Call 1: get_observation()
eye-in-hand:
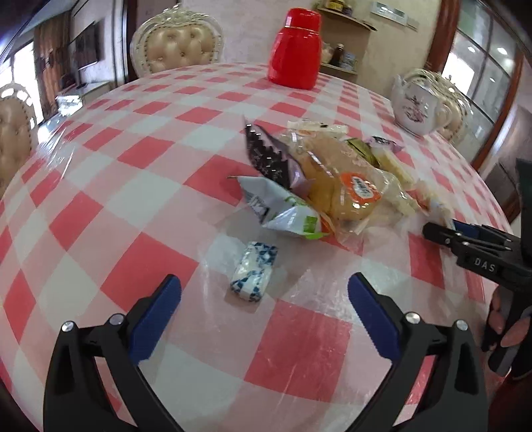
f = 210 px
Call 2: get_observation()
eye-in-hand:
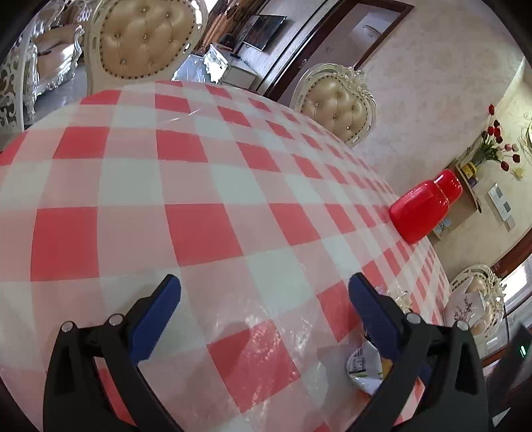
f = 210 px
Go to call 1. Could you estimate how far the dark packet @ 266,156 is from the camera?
6.1 inches.
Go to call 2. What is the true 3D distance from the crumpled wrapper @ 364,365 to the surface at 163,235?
7.8 inches.
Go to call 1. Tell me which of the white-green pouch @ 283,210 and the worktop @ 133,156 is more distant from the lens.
The worktop.
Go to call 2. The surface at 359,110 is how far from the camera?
39.4 inches.
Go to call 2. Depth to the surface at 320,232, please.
10.1 inches.
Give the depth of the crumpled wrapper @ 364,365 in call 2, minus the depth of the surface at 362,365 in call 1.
1.2 inches.
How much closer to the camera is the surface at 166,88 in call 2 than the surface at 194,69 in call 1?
9.7 inches.
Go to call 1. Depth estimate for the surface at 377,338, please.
2.8 inches.
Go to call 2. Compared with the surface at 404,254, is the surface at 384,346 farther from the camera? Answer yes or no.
No.
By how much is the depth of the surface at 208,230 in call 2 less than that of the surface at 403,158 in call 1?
5.2 inches.
